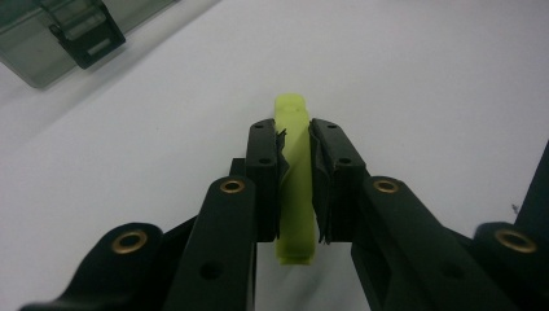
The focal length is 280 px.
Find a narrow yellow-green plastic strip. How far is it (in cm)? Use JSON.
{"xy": [293, 175], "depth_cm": 9.7}
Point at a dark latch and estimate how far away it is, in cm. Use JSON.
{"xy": [83, 30], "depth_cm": 13.4}
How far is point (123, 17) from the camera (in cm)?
15.5
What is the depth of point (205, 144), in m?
0.128
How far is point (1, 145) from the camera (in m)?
0.131
